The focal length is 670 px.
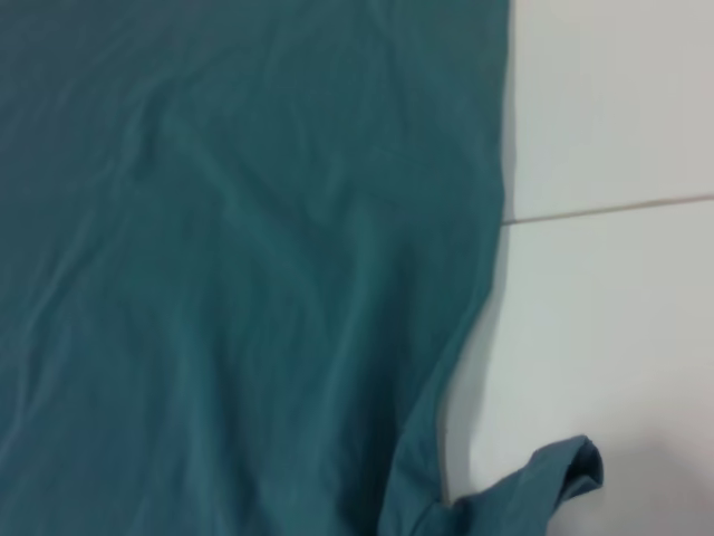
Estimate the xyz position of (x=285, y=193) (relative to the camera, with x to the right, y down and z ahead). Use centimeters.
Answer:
(-4.4, -4.3, 38.0)

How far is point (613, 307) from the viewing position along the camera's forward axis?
0.956 ft

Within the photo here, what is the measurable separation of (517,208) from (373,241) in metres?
0.073

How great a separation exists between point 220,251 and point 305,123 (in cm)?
9.9

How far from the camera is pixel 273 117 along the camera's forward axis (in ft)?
1.375

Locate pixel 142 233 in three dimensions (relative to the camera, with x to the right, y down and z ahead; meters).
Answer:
(-0.128, -0.021, 0.392)

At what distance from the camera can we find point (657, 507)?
0.245 meters

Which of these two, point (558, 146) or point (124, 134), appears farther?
point (124, 134)

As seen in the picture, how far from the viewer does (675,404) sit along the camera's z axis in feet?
0.862

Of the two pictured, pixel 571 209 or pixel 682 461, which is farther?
pixel 571 209

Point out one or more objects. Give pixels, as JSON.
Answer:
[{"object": "raised sleeve", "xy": [551, 480]}]

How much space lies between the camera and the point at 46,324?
371 mm

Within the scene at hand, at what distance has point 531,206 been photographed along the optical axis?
33.3 centimetres

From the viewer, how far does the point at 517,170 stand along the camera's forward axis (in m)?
0.347

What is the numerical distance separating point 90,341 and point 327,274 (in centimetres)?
13.0

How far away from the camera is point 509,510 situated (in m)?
0.243

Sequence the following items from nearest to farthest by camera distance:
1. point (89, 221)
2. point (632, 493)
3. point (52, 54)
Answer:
point (632, 493), point (89, 221), point (52, 54)

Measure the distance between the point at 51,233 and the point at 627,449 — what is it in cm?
33.9
